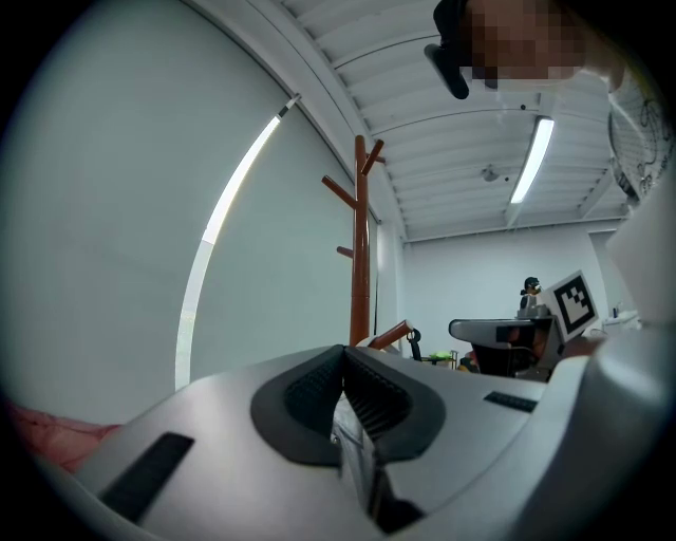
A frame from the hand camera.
(1) I want to know how far the spot at [318, 257] is from the camera. (Unit: inches)
Solution: 36.5 inches
(2) Which is the more distant of the spot at [427, 234] and the spot at [293, 308]?
Solution: the spot at [427, 234]
(3) I'd like to know the distance between the coat rack at [359, 244] and the spot at [415, 215]. (Unit: inches)
Solution: 102.8 inches
